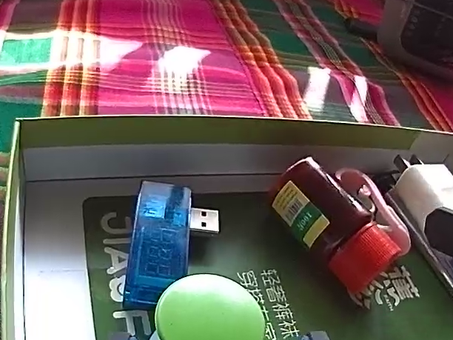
Consider two statements: the green round disc is to the right of the red cap near (371, 249), and the green round disc is to the left of the red cap near (371, 249). Which statement holds, the second claim or the first claim? The second claim
Placing cropped thumbnails of the blue USB meter and the red cap near (371, 249) side by side in their original left-to-right order, which would be at the left end, the red cap near (371, 249) or the blue USB meter? The blue USB meter
